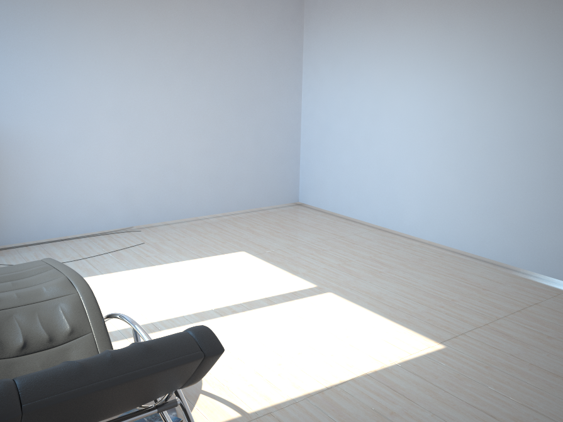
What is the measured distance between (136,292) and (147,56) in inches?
117

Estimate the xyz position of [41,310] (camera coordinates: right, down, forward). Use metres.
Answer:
(-1.24, 0.51, 2.88)

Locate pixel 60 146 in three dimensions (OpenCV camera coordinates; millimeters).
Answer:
(-2396, -701, 5989)

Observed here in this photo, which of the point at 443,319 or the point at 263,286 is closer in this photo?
the point at 443,319

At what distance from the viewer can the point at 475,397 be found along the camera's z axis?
3.33m

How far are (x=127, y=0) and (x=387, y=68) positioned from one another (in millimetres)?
3046

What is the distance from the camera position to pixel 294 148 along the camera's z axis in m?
7.93

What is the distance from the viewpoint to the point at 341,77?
7140 mm

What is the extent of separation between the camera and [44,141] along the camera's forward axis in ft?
19.3

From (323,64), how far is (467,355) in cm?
467

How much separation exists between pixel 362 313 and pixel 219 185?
11.1 ft

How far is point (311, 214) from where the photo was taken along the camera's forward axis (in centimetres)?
761

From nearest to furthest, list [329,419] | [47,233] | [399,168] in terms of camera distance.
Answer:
1. [329,419]
2. [47,233]
3. [399,168]

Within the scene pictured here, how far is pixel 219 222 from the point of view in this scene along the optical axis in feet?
23.3

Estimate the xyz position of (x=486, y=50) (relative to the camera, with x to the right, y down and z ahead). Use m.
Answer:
(2.01, -1.57, 5.48)

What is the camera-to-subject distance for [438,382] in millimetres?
3479

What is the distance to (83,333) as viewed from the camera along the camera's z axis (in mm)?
2853

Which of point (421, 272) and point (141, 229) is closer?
point (421, 272)

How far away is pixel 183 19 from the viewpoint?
654 cm

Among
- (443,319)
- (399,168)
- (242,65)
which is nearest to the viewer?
(443,319)

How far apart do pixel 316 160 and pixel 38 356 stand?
5.49 metres

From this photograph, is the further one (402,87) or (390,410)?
(402,87)

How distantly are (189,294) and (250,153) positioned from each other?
10.3 ft
